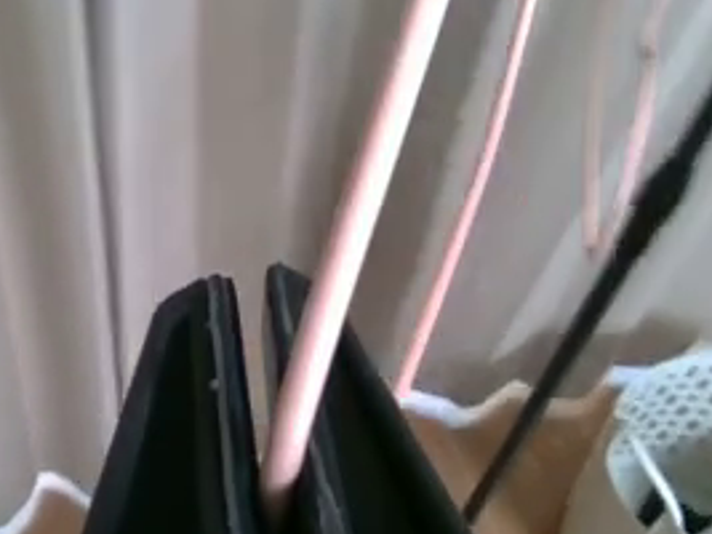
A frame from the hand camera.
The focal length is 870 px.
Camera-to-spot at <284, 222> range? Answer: 105.0 centimeters.
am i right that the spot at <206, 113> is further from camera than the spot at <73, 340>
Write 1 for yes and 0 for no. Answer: 0
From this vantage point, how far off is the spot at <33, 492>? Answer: 131.9 centimeters.
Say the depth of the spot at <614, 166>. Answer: 112.5 centimeters.
